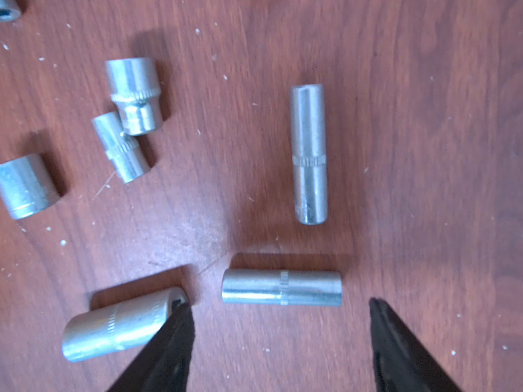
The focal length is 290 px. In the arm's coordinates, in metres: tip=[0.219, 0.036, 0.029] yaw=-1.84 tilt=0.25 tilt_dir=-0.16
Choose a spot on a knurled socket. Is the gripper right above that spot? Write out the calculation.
Knurled socket: at (281, 286)
Spot straight below the gripper: (290, 295)
Gap right in the image ≈ -0.004 m
Gap up in the image ≈ 0.003 m
Image right, in the arm's axes = (cos(yaw), sin(yaw)) = (cos(-1.84), sin(-1.84)) = (-0.266, -0.964)
Image up, in the arm's axes = (-sin(yaw), cos(yaw)) = (0.964, -0.266)
Move = gap right × image right + gap up × image up = -0.004 × (-0.266, -0.964) + 0.003 × (0.964, -0.266) = (0.004, 0.003) m
Target = tip + move = (0.219, 0.036) + (0.004, 0.003) = (0.223, 0.039) m
Distance to move = √(0.004² + 0.003²) = 0.005 m
Lined up (within 0.02 m)? 0.005 < 0.02, so yes
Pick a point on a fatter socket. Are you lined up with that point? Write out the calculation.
Fatter socket: at (110, 330)
Spot straight below the gripper: (290, 295)
Gap right in the image ≈ -0.070 m
Gap up in the image ≈ -0.015 m
Image right, in the arm's axes = (cos(yaw), sin(yaw)) = (cos(-1.84), sin(-1.84)) = (-0.266, -0.964)
Image up, in the arm's axes = (-sin(yaw), cos(yaw)) = (0.964, -0.266)
Move = gap right × image right + gap up × image up = -0.070 × (-0.266, -0.964) + (-0.015) × (0.964, -0.266) = (0.004, 0.071) m
Target = tip + move = (0.219, 0.036) + (0.004, 0.071) = (0.223, 0.107) m
Distance to move = √(0.004² + 0.071²) = 0.071 m
Lined up (within 0.02 m)? 0.071 ≥ 0.02, so no
